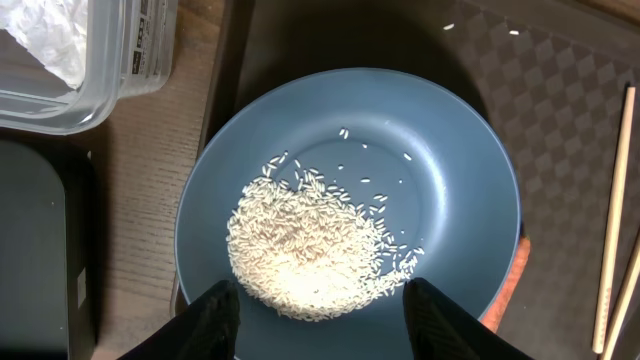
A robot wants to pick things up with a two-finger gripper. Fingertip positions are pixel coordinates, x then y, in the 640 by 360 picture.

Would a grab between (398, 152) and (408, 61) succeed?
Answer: Yes

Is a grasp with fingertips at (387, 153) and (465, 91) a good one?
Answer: Yes

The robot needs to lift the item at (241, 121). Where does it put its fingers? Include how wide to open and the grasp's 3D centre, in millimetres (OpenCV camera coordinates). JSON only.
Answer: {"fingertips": [[365, 136], [378, 55]], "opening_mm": 46, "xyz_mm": [29, -49, 189]}

